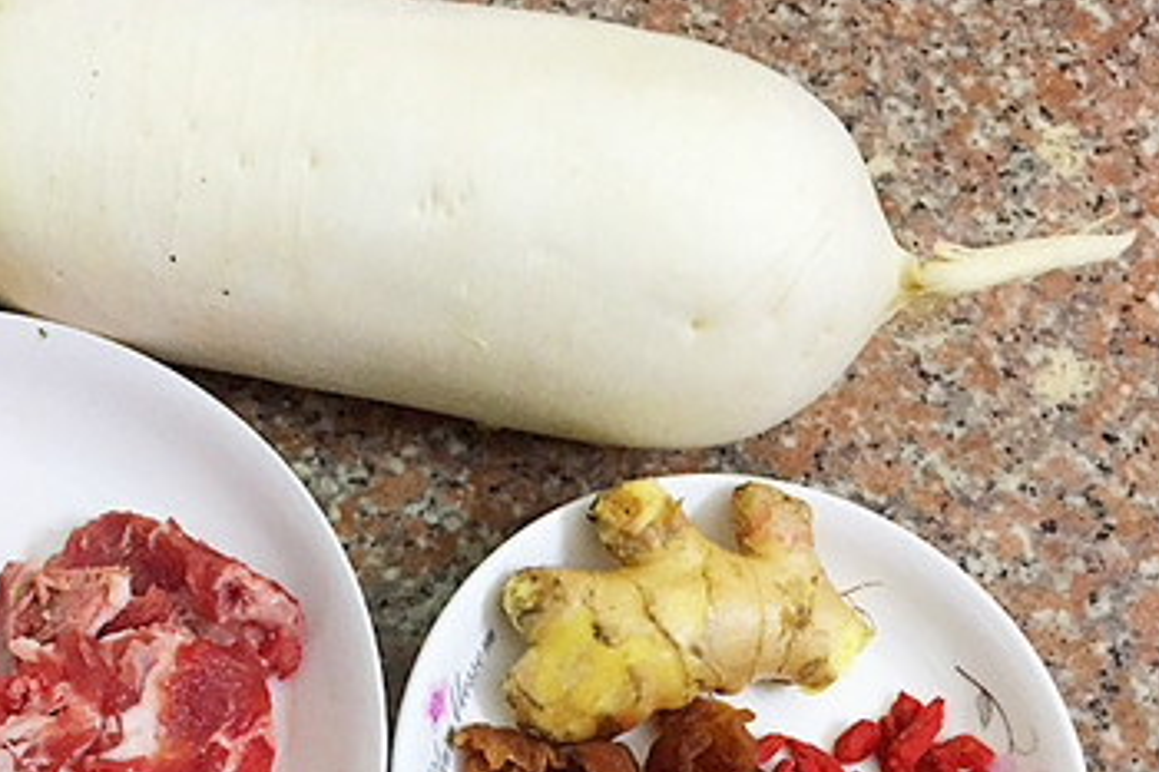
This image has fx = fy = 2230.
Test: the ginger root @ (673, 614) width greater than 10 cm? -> Nope.
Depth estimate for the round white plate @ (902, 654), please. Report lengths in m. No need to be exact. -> 0.53 m.
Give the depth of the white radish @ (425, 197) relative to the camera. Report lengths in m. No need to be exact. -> 0.50 m.
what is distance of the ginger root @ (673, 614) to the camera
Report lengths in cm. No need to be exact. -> 50 cm.
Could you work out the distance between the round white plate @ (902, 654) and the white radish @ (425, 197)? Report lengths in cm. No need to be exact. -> 16 cm.
